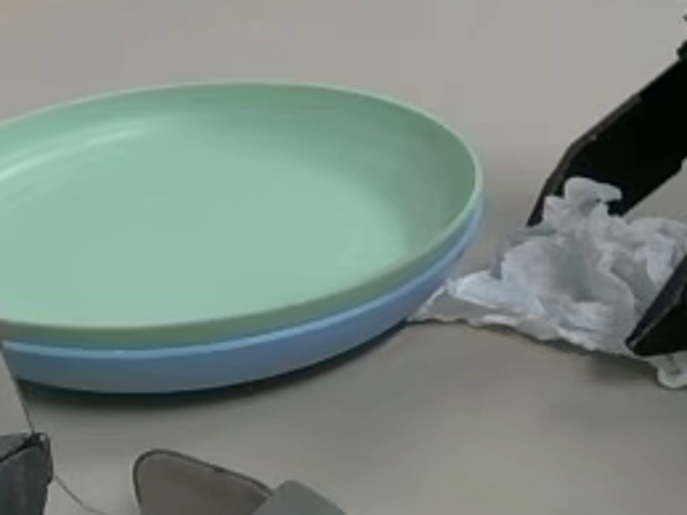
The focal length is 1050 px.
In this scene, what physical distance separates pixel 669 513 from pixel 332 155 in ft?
0.68

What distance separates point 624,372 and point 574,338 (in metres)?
0.02

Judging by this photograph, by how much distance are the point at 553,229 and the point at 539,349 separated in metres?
0.04

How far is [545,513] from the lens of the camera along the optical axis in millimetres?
231

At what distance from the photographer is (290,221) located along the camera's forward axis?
360 mm

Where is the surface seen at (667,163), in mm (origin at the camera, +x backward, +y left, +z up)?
(-324, -98, 28)

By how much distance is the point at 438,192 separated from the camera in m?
0.35

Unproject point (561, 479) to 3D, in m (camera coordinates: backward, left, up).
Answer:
(-0.242, -0.050, -0.052)

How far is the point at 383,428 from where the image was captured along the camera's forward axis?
26.0 cm

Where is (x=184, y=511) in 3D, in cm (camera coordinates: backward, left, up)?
(-21.2, 3.3, -5.3)

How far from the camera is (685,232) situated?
12.10 inches

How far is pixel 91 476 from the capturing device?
24.2 cm

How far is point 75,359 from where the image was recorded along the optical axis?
0.826 ft

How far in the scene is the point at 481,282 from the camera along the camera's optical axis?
30.5cm

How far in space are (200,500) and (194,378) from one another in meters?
0.05

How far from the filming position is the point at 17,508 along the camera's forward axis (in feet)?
0.30
